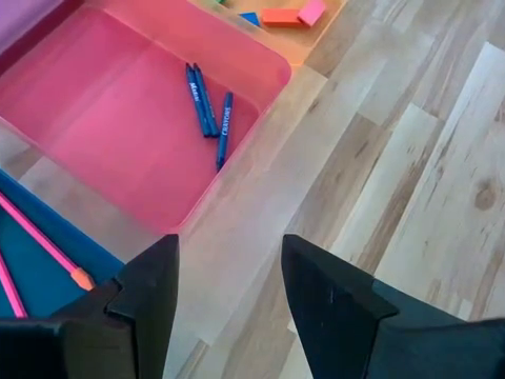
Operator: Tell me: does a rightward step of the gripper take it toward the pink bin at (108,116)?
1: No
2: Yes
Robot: 1
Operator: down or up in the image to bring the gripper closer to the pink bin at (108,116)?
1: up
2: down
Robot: 1
